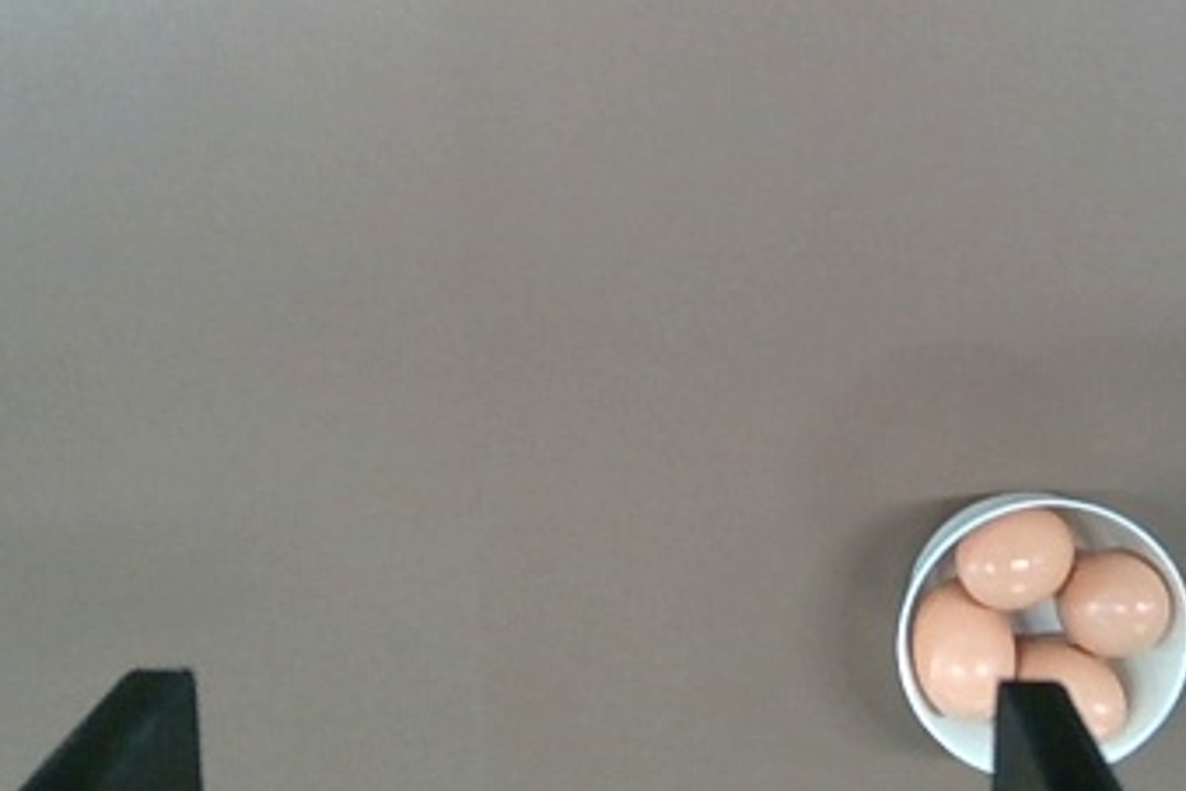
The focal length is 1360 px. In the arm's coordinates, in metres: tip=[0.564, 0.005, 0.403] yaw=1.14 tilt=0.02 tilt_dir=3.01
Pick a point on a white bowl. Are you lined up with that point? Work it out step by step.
White bowl: at (1152, 673)
Spot straight below the gripper: (669, 269)
Offset right in the image ≈ 0.192 m
Offset up in the image ≈ -0.162 m
Image right, in the arm's axes = (cos(yaw), sin(yaw)) = (cos(1.14), sin(1.14)) = (0.418, 0.909)
Image up, in the arm's axes = (-sin(yaw), cos(yaw)) = (-0.909, 0.418)
Move = offset right * image right + offset up * image up = 0.192 * (0.418, 0.909) + (-0.162) * (-0.909, 0.418) = (0.228, 0.107) m
Target = tip + move = (0.564, 0.005) + (0.228, 0.107) = (0.792, 0.112) m
Length of the move = sqrt(0.228^2 + 0.107^2) = 0.252 m
Lined up (within 0.02 m)? 0.252 >= 0.02, so no
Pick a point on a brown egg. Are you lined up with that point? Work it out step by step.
Brown egg: at (1114, 603)
Spot straight below the gripper: (669, 269)
Offset right in the image ≈ 0.174 m
Offset up in the image ≈ -0.129 m
Image right, in the arm's axes = (cos(yaw), sin(yaw)) = (cos(1.14), sin(1.14)) = (0.418, 0.909)
Image up, in the arm's axes = (-sin(yaw), cos(yaw)) = (-0.909, 0.418)
Move = offset right * image right + offset up * image up = 0.174 * (0.418, 0.909) + (-0.129) * (-0.909, 0.418) = (0.190, 0.104) m
Target = tip + move = (0.564, 0.005) + (0.190, 0.104) = (0.754, 0.109) m
Length of the move = sqrt(0.190^2 + 0.104^2) = 0.217 m
Lined up (within 0.02 m)? 0.217 >= 0.02, so no
